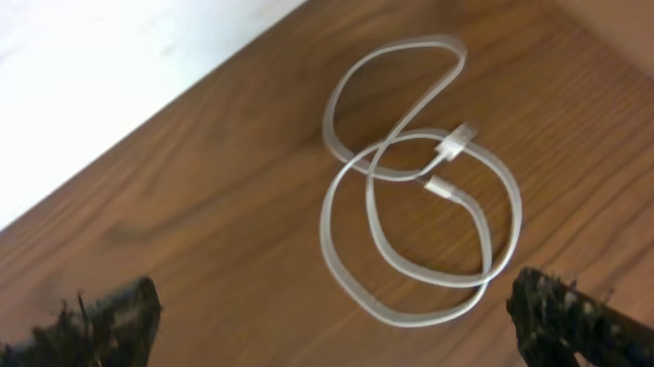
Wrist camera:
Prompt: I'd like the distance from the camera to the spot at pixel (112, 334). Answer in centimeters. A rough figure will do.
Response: 8

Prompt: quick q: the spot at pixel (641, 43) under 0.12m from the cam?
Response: No.

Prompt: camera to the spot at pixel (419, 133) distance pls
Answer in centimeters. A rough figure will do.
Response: 26

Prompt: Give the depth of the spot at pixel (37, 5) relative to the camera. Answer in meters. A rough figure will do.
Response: 0.19

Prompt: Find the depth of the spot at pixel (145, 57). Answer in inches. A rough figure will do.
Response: 10

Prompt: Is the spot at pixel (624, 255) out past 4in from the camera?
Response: Yes.

